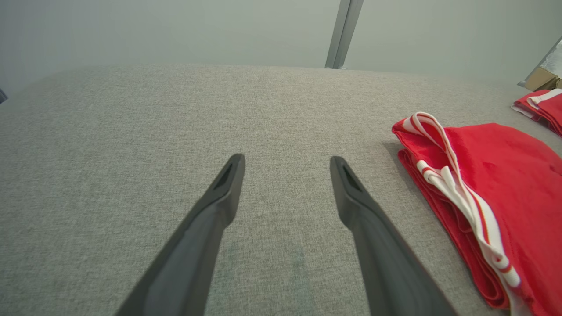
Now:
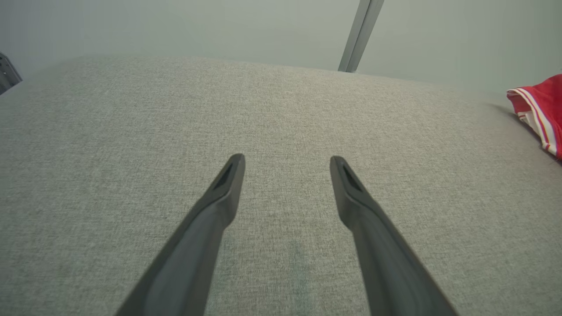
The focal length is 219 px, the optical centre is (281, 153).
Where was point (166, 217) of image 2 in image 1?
[155, 225]
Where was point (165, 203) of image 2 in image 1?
[154, 212]
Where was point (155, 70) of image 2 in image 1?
[139, 80]
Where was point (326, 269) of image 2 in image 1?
[314, 264]
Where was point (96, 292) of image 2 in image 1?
[91, 304]
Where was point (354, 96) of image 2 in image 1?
[339, 93]
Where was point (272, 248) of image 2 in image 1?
[261, 248]
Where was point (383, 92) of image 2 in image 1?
[367, 86]
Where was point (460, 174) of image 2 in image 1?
hidden
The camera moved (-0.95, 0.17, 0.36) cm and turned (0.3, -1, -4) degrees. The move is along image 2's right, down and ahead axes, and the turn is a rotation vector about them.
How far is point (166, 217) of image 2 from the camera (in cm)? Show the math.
Match in image 1: (155, 225)
Lens distortion: small
Without the rotation = (155, 225) rotated by (-0.3, 1, 4) degrees = (155, 217)
Shift in x = 155 − 166 = -11 px
Pixels from centre = 155 − 281 = -126 px
Depth = (focal length × move right − pixels from centre × move ahead) ÷ shift = (219 × (-0.95) − (-126) × 0.36) ÷ (-11) = (-208.05 − (-45.36)) ÷ (-11) = -162.69 ÷ (-11) = 14.8 cm
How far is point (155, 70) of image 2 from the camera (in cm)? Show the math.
Match in image 1: (139, 80)
Lens distortion: small
Without the rotation = (139, 80) rotated by (-0.3, 1, 4) degrees = (150, 73)
Shift in x = 150 − 155 = -5 px, too small to triangulate
Depth ≈ 27.8 cm
